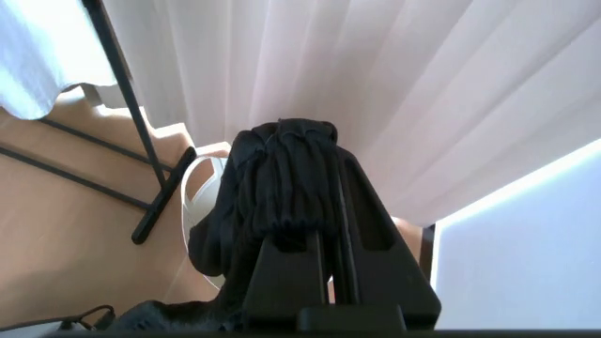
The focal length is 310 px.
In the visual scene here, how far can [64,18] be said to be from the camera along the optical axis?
71.5cm

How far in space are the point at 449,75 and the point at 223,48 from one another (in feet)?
1.845

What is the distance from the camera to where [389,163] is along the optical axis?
0.961 metres

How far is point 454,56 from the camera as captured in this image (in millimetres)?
603

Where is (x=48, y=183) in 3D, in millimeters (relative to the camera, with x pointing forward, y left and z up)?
(1031, 860, -41)

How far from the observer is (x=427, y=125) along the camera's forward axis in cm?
77.4

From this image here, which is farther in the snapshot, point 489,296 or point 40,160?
point 40,160

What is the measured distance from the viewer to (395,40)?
616mm

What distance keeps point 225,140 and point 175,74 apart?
1.209 feet

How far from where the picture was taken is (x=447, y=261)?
1009mm

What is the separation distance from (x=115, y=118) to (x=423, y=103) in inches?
44.49

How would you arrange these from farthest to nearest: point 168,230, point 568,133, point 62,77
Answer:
1. point 168,230
2. point 62,77
3. point 568,133

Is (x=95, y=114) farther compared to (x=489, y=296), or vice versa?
(x=95, y=114)

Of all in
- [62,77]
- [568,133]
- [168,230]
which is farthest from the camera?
[168,230]

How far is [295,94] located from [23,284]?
962mm

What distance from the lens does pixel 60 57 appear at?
794 mm

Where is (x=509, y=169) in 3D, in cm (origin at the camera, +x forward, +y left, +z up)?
(80.8, -56.1, 0.5)

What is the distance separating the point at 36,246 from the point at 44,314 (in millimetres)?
210

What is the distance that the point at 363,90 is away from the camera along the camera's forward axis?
749mm

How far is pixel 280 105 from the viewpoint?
0.893 meters

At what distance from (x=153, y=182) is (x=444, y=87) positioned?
3.231 feet

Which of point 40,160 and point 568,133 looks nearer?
point 568,133

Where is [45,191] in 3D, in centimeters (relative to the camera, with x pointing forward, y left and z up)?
(101.7, 85.8, -6.6)
